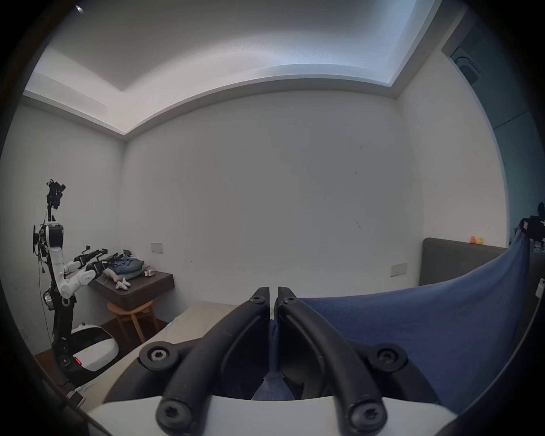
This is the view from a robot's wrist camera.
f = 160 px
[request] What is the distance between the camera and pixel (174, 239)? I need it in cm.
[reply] Pixel (174, 239) has a depth from the camera of 81.4 cm.
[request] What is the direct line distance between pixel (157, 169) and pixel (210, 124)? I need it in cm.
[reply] A string stretched from pixel (157, 169) to pixel (210, 124) would measure 42.7 cm.
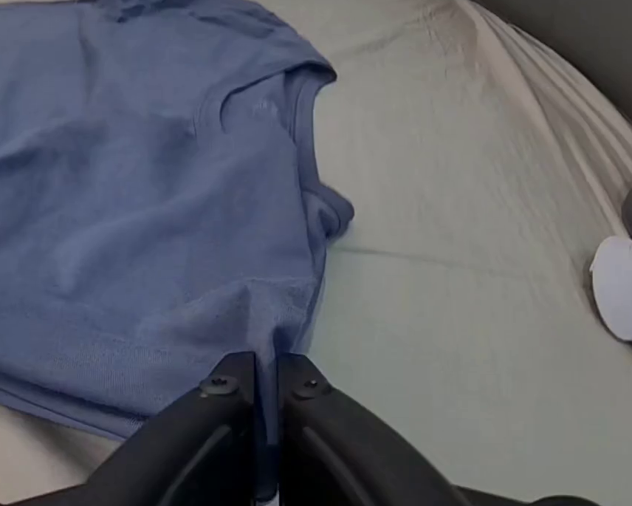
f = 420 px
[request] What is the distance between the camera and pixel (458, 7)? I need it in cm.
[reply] Pixel (458, 7) has a depth from the camera of 73.2 cm.
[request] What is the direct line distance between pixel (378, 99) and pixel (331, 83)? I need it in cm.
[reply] A string stretched from pixel (378, 99) to pixel (331, 83) would measure 4.4 cm.
